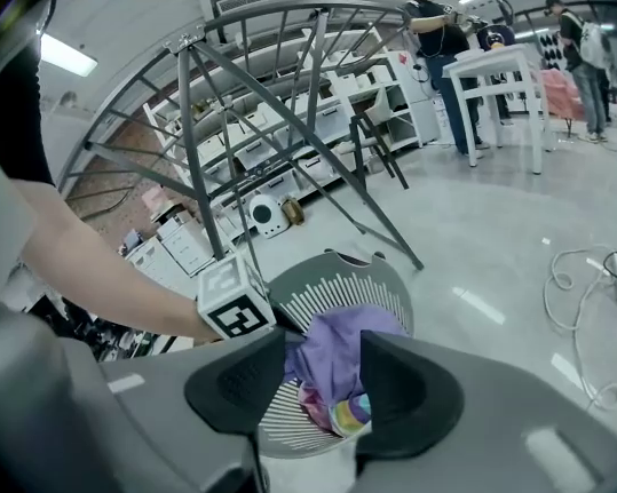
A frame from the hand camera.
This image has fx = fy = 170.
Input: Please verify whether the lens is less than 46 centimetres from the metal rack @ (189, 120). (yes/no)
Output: Yes
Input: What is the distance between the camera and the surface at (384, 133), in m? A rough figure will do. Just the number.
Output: 2.21
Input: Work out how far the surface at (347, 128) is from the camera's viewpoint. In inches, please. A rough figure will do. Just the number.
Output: 69
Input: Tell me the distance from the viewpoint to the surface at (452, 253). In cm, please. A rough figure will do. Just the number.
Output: 53
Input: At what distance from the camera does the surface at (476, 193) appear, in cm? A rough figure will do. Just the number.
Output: 70
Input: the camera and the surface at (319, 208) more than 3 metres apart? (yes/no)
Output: No
